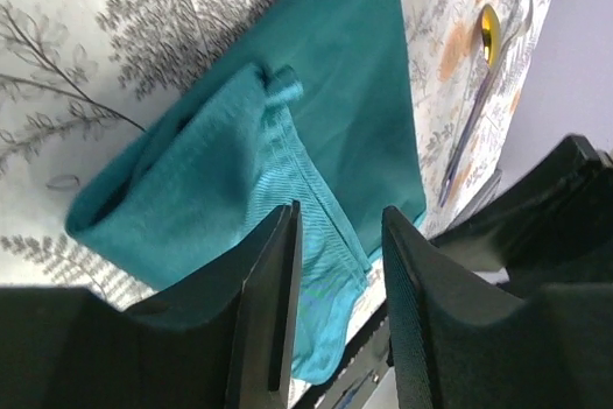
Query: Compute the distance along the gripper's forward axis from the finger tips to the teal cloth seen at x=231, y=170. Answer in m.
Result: 0.021 metres.
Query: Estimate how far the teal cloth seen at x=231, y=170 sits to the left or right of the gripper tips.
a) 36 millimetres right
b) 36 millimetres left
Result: b)
